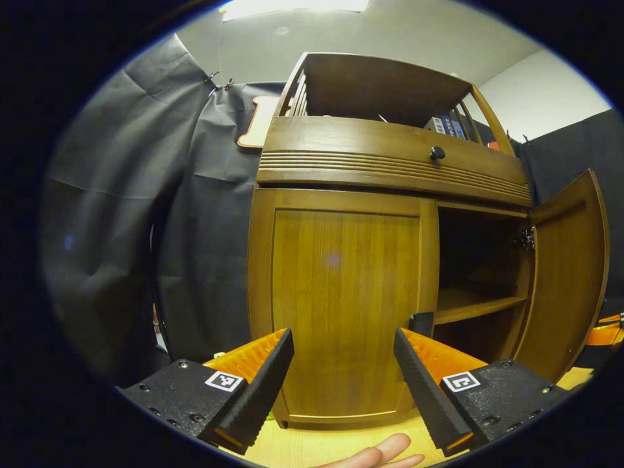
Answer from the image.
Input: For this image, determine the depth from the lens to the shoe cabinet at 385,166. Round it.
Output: 27 centimeters.
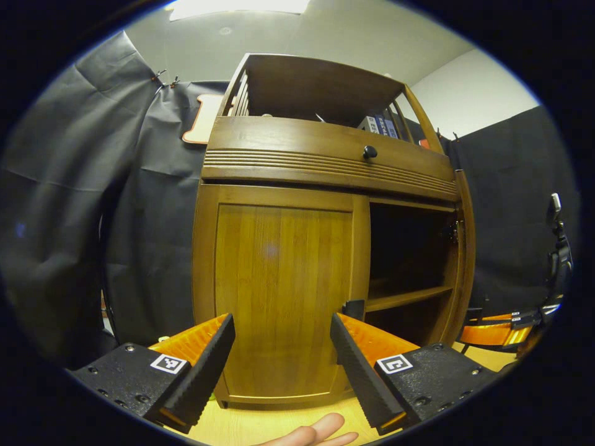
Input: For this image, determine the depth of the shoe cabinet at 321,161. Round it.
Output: 30 centimeters.
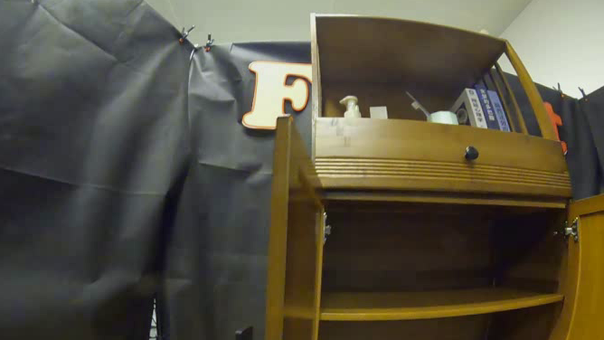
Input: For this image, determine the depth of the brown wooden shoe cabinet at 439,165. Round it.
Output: 45 centimeters.
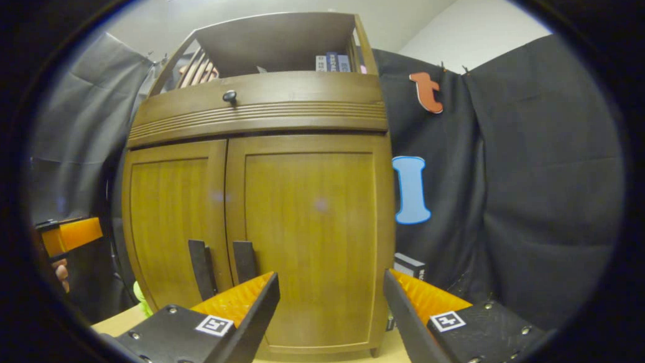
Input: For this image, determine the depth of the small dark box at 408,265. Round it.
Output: 50 centimeters.
